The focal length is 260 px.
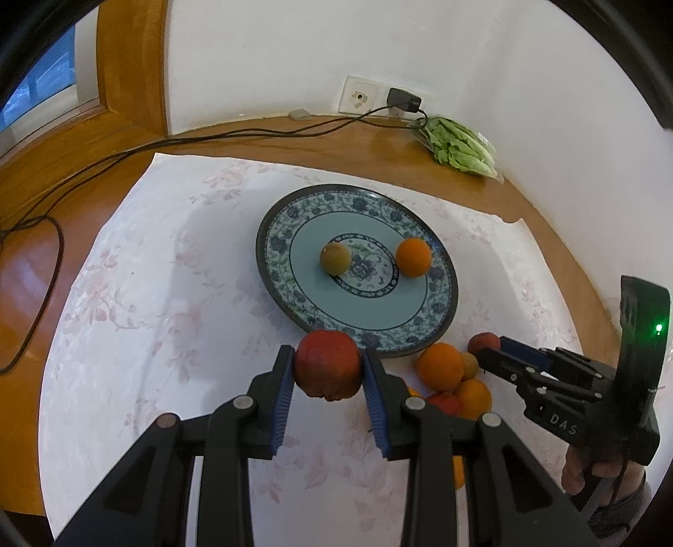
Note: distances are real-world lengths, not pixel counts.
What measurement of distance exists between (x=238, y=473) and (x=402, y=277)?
0.200 metres

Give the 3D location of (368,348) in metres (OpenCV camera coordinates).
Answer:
(0.019, 0.028, 0.115)

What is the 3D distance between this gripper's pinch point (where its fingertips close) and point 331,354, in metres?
0.026

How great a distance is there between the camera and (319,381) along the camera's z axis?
103 mm

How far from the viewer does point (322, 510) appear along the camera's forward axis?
0.372 ft

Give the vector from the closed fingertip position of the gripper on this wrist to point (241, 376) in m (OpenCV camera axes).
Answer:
(-0.053, 0.020, 0.019)

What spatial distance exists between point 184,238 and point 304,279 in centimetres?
11.1

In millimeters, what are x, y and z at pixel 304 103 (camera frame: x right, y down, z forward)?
(-40, -345, 393)

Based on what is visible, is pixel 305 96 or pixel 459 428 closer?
pixel 459 428

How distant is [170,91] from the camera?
0.242 meters

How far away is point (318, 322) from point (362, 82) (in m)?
0.499

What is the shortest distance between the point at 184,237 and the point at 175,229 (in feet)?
0.054

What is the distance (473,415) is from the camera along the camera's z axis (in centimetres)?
14.6

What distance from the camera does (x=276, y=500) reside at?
0.366ft

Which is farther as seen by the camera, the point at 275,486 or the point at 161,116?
the point at 161,116

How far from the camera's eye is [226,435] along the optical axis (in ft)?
0.203

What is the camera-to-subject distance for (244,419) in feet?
0.233

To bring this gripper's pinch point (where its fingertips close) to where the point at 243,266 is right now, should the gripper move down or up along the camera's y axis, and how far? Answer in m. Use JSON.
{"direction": "up", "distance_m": 0.051}

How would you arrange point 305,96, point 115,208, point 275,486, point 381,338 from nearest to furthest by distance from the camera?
point 275,486
point 381,338
point 115,208
point 305,96

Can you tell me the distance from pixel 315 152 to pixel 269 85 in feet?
0.549

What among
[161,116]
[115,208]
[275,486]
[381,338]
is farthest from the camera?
[161,116]

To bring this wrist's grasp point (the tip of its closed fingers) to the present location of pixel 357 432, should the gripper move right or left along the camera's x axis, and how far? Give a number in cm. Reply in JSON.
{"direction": "right", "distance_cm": 2.0}

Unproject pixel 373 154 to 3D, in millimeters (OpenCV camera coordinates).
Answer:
(76, -215, 373)

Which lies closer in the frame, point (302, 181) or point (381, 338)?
point (381, 338)

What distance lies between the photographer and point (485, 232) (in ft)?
1.029

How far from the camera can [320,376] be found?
10.3 cm

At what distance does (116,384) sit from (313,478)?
0.140 metres
